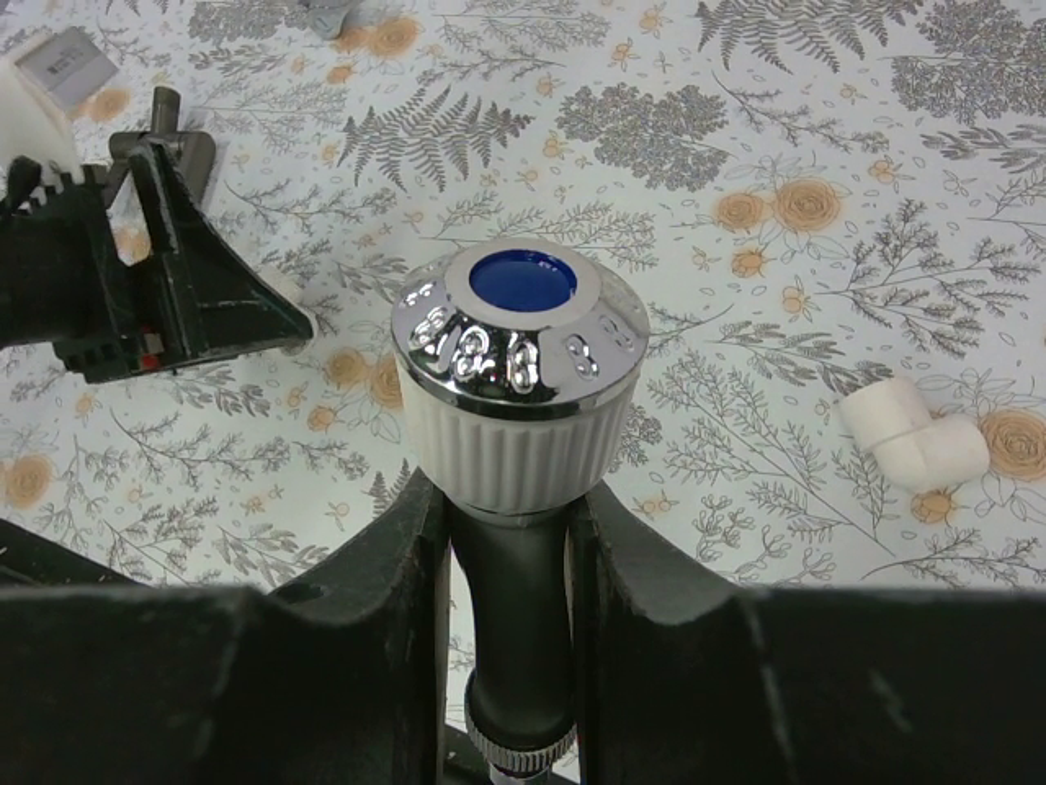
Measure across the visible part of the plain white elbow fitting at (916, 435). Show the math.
Actual size ≈ 5.8 cm
Edge pixels: (886, 382), (945, 486)
Apparent size = sqrt((945 - 886)^2 + (486 - 382)^2) = 120 px
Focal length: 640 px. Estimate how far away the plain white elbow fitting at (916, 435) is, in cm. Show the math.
Depth = focal length * actual size / apparent size = 640 * 5.8 / 120 = 30.9 cm
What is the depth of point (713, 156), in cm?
43.3
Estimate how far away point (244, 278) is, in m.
0.331
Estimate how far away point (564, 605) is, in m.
0.124
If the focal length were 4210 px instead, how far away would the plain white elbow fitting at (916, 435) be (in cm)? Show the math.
Depth = focal length * actual size / apparent size = 4210 * 5.8 / 120 = 203.5 cm
